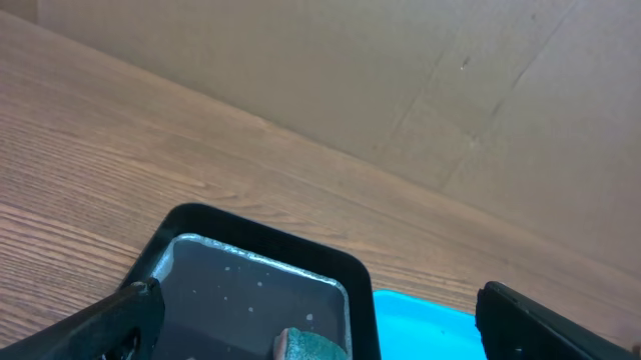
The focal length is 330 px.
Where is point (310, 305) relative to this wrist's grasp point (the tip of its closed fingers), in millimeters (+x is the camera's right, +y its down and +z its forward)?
(-9, 78, 195)

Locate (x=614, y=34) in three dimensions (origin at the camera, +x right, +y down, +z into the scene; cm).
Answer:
(46.8, -23.5, 51.6)

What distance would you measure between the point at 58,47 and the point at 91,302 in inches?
18.72

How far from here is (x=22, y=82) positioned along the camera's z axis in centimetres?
39.3

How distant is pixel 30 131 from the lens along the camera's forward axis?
0.33 metres

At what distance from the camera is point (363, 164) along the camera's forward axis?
0.62 m

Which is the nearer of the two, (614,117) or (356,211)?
(356,211)

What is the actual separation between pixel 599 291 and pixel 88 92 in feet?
2.95

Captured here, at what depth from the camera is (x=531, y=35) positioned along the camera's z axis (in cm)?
52.3

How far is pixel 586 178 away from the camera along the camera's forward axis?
2.106ft

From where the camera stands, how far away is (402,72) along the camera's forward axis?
0.56 meters

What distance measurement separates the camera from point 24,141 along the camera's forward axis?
0.32 metres

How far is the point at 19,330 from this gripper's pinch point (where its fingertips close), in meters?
0.22

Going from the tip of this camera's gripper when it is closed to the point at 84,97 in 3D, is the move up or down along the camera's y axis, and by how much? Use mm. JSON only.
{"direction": "up", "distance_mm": 143}

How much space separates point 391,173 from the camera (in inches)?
25.14

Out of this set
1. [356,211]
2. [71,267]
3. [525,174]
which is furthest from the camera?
[525,174]

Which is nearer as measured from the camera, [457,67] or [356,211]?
[356,211]

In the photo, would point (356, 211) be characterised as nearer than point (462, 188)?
Yes

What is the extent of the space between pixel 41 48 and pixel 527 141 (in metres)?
0.82

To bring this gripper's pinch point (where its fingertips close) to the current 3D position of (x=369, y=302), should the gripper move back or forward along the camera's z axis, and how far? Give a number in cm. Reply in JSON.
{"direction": "forward", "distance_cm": 18.6}

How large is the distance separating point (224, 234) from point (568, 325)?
0.27m

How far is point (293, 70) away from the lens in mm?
566

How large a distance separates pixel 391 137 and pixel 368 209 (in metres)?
0.19

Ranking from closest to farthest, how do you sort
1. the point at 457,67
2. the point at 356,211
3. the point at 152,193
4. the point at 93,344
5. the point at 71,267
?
1. the point at 93,344
2. the point at 71,267
3. the point at 152,193
4. the point at 356,211
5. the point at 457,67

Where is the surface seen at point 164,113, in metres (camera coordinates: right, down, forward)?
(-0.229, -0.099, 0.473)

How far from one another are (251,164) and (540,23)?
50.5 cm

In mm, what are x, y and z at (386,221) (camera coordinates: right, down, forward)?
(95, 60, 483)
